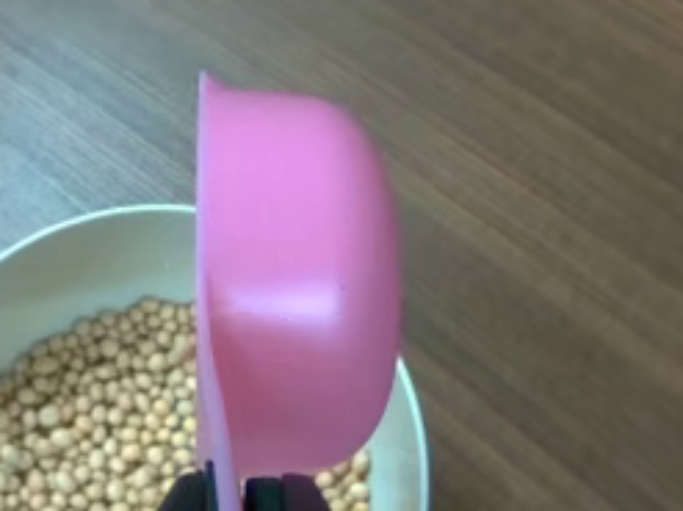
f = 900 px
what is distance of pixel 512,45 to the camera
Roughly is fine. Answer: 45cm
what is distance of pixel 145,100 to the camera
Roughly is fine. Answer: 44cm
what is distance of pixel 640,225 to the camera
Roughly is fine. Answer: 41cm
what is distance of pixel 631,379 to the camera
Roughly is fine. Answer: 38cm
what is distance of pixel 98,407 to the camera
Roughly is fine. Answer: 32cm
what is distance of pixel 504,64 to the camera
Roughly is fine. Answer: 44cm
